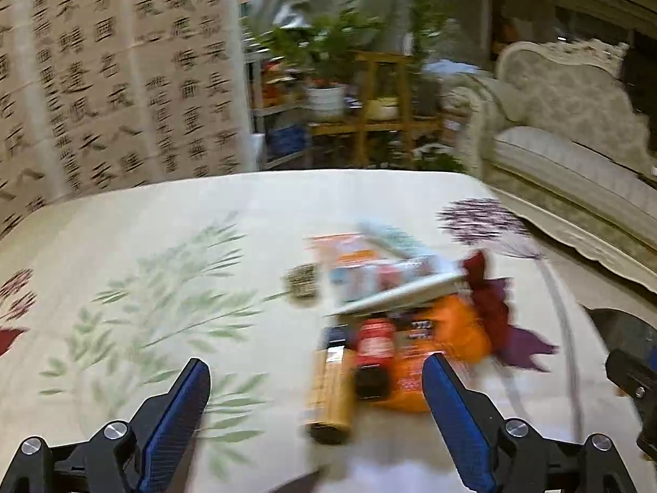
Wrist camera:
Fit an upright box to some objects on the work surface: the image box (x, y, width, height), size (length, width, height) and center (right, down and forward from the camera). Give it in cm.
- red bottle: [354, 318, 41, 82]; [5.2, 2.0, 3.8]; [2.5, 6.4, 17.4] cm

